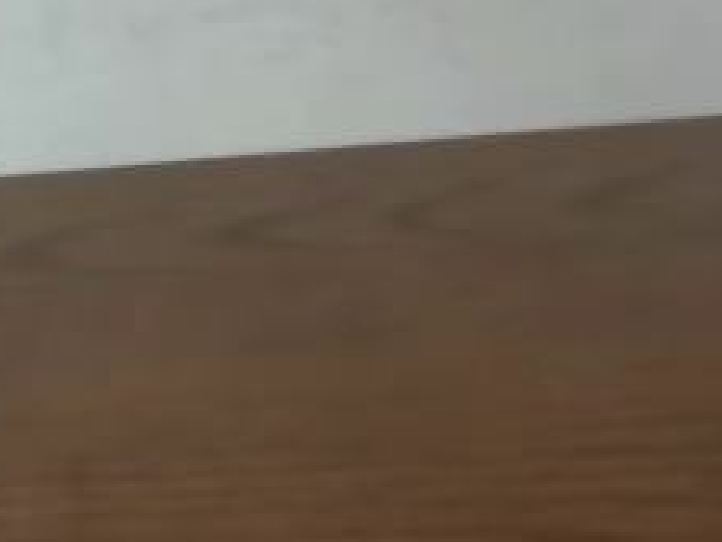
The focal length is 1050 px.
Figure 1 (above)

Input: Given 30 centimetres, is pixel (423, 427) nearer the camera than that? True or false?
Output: false
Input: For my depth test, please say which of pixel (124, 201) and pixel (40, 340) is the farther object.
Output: pixel (124, 201)
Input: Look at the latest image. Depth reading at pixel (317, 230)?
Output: ~56 centimetres
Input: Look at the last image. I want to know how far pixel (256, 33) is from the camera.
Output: ~61 centimetres
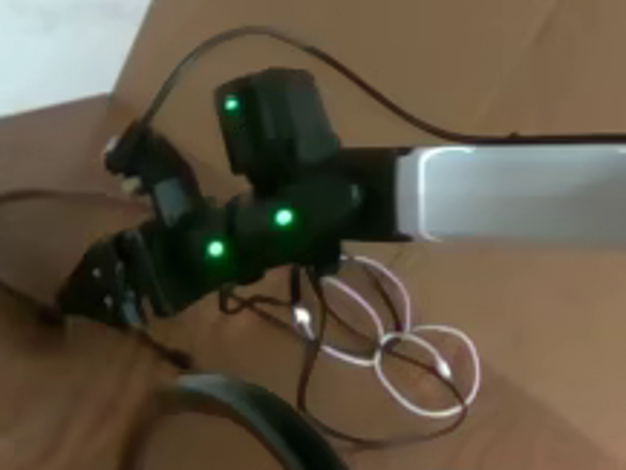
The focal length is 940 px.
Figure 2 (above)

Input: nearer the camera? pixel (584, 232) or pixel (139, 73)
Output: pixel (584, 232)
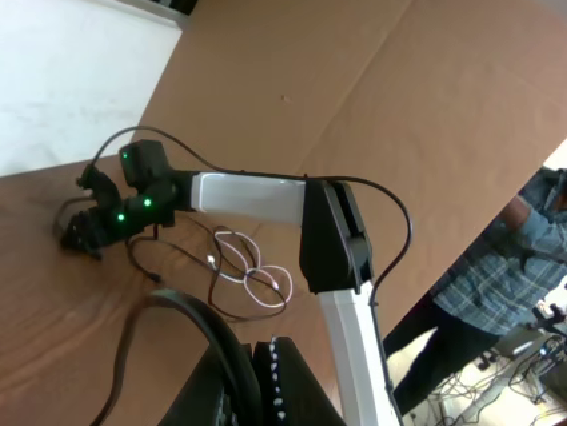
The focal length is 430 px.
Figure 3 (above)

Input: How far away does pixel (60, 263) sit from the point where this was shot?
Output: ~69 centimetres
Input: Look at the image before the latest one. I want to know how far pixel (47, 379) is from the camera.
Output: ~75 centimetres
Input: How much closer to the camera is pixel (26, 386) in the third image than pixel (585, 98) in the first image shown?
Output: 23 centimetres
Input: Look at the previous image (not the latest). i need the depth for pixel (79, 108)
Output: ~114 centimetres
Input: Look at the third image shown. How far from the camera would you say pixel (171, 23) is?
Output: ~96 centimetres
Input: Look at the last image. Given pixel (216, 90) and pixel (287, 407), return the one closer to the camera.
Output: pixel (287, 407)
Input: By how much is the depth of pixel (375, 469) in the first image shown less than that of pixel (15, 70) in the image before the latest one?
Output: 61 centimetres
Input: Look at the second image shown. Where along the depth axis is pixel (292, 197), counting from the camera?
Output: ~58 centimetres
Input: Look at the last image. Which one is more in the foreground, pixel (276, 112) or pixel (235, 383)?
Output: pixel (235, 383)
